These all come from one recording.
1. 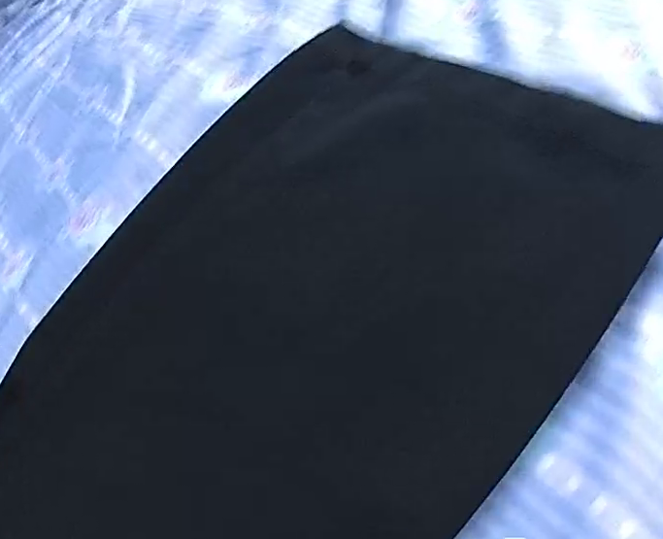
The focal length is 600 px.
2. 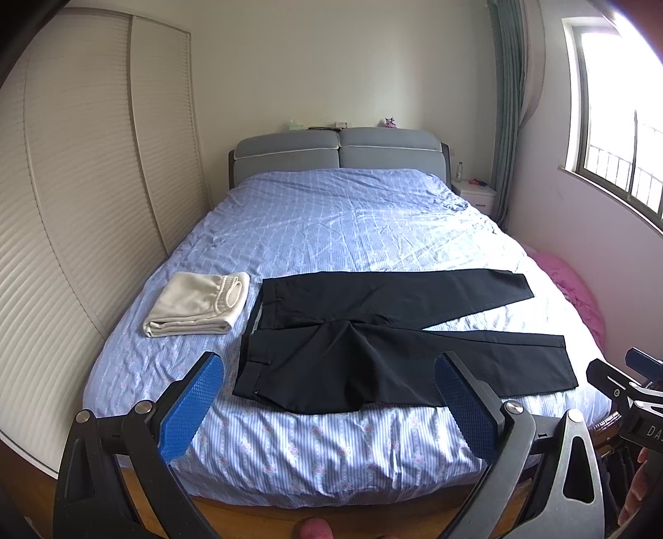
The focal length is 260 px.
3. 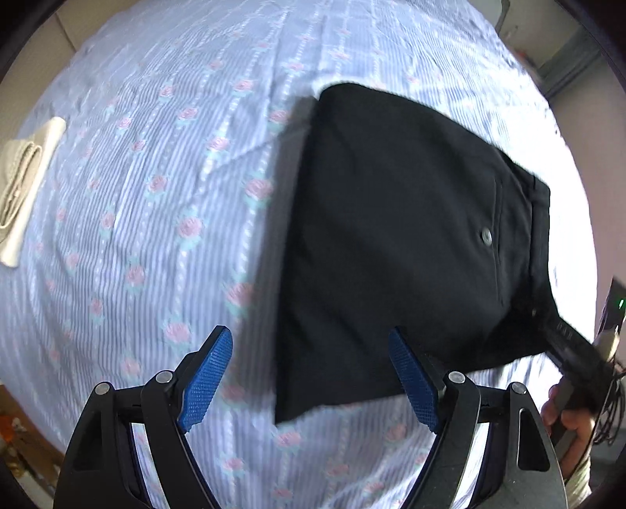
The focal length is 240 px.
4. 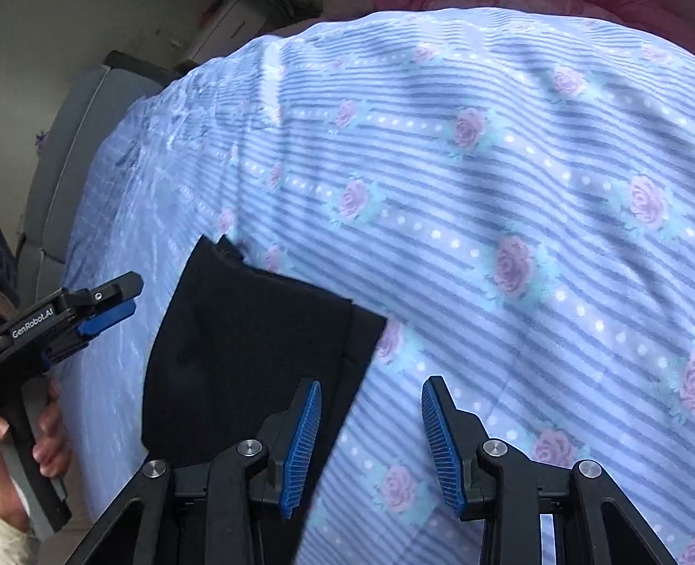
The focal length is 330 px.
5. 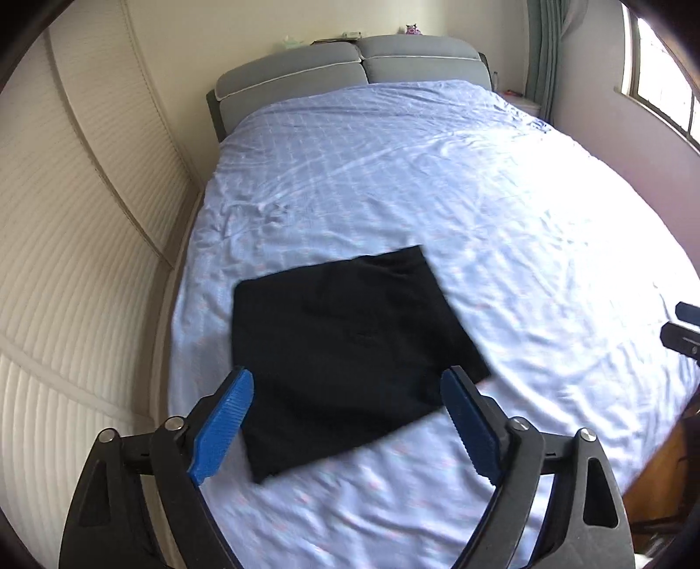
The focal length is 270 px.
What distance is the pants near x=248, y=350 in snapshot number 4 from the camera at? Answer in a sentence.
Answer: Looking through the camera, the pants near x=248, y=350 in snapshot number 4 is about 0.186 metres away.
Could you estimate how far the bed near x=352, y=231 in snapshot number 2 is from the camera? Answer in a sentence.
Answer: Seen from the camera, the bed near x=352, y=231 in snapshot number 2 lies at a depth of 1.078 metres.
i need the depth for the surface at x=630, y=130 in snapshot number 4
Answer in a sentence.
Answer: The distance from the camera to the surface at x=630, y=130 in snapshot number 4 is 0.089 metres.
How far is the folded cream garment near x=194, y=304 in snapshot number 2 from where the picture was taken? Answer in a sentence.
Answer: From where the picture was taken, the folded cream garment near x=194, y=304 in snapshot number 2 is about 0.686 metres away.
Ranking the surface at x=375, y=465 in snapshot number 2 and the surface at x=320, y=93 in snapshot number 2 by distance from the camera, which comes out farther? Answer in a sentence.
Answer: Comparing how far the surface at x=375, y=465 in snapshot number 2 and the surface at x=320, y=93 in snapshot number 2 are from the camera, the farther is the surface at x=320, y=93 in snapshot number 2.
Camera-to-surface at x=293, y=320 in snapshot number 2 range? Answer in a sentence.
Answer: The estimated depth of the surface at x=293, y=320 in snapshot number 2 from the camera is 0.656 metres.
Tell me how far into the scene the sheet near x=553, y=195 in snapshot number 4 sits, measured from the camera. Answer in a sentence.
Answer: The distance between the lens and the sheet near x=553, y=195 in snapshot number 4 is 0.109 metres.
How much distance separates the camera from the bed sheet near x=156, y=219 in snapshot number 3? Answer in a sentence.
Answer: The bed sheet near x=156, y=219 in snapshot number 3 has a depth from the camera of 0.180 metres.
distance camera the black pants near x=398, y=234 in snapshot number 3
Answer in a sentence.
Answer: Measured from the camera, the black pants near x=398, y=234 in snapshot number 3 is 0.185 metres away.
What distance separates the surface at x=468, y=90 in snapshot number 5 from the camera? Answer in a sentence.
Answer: In camera coordinates, the surface at x=468, y=90 in snapshot number 5 has a depth of 1.066 metres.
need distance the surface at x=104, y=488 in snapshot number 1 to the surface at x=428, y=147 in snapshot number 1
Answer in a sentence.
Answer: As the crow flies, the surface at x=104, y=488 in snapshot number 1 to the surface at x=428, y=147 in snapshot number 1 is 0.175 metres.
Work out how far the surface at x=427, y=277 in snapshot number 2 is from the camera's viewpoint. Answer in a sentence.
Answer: The distance from the camera to the surface at x=427, y=277 in snapshot number 2 is 0.800 metres.
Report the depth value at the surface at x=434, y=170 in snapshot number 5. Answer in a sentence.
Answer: The depth of the surface at x=434, y=170 in snapshot number 5 is 0.656 metres.
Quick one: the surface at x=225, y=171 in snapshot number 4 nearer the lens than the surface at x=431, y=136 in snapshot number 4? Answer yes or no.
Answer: no
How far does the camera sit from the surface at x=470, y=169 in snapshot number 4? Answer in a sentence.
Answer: From the lens, the surface at x=470, y=169 in snapshot number 4 is about 0.133 metres away.
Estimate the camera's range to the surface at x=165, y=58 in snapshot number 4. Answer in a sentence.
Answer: Along the camera's viewing axis, the surface at x=165, y=58 in snapshot number 4 is 1.202 metres out.
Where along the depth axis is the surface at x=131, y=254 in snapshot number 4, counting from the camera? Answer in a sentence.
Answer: The z-distance from the camera to the surface at x=131, y=254 in snapshot number 4 is 0.437 metres.
